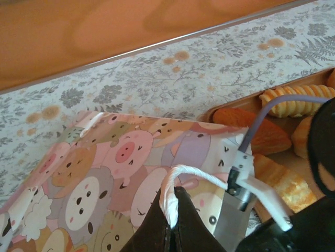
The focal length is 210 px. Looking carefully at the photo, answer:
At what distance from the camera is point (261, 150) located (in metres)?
0.36

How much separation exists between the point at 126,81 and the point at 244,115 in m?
0.29

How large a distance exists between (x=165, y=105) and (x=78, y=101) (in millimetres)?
208

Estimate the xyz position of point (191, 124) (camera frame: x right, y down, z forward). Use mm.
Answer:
(25, -1, 214)

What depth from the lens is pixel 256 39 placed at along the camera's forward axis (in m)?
0.57

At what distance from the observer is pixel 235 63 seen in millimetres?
521

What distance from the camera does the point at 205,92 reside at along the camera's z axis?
47.6 cm

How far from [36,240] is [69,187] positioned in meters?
0.06

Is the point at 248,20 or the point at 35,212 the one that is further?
the point at 248,20

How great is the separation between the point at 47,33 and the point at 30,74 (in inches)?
5.08

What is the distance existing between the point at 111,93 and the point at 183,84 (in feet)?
0.57

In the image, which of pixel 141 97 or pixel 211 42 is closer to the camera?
pixel 141 97

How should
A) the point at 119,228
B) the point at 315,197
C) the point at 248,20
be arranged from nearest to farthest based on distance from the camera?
1. the point at 119,228
2. the point at 315,197
3. the point at 248,20

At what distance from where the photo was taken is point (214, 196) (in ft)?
0.46

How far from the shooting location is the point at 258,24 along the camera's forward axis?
1.989ft

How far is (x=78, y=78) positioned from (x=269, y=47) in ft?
1.68

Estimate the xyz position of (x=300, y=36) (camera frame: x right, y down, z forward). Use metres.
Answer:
(0.368, -0.245, 0.561)

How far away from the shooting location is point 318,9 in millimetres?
624

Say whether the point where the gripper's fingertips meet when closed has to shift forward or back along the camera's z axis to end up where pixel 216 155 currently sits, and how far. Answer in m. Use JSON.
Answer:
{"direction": "forward", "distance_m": 0.088}

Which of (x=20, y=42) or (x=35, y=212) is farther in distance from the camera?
(x=20, y=42)

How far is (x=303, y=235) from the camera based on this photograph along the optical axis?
14.9cm

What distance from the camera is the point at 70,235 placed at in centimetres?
18.8

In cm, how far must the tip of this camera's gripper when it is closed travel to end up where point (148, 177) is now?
9.1

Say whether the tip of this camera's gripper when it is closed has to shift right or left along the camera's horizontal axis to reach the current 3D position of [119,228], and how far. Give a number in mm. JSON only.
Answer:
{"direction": "left", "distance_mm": 41}

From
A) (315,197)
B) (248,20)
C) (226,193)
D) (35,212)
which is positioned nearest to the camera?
(226,193)

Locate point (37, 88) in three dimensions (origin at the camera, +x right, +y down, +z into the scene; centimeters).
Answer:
(-33.4, -9.5, 51.8)

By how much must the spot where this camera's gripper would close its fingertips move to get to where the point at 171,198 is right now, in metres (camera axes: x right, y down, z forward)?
(0.000, -0.006, -0.019)
